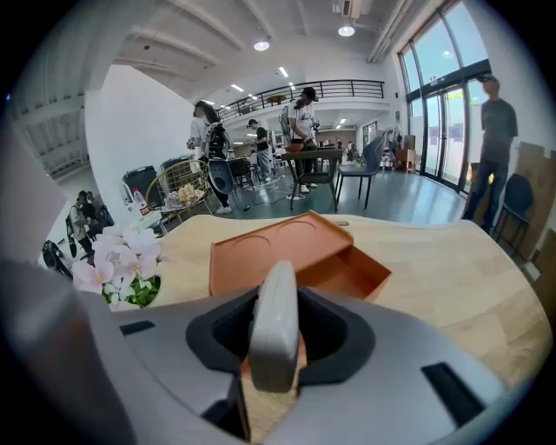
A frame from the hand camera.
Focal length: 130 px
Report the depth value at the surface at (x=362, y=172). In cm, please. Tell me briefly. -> The depth of the surface at (x=362, y=172) is 121.9 cm.
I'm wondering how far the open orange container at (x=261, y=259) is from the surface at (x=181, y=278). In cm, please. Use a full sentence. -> The actual distance between the surface at (x=181, y=278) and the open orange container at (x=261, y=259) is close to 26.4 cm.
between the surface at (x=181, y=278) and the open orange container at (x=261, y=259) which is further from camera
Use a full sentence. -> Checking the surface at (x=181, y=278) against the open orange container at (x=261, y=259), the farther from the camera turns out to be the surface at (x=181, y=278).
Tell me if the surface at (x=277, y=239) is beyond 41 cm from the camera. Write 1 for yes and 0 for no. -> 0
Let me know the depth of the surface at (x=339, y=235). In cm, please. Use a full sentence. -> In camera coordinates, the surface at (x=339, y=235) has a depth of 23.7 cm.
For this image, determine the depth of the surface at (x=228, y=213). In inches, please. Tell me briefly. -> The surface at (x=228, y=213) is at a depth of 71.1 in.
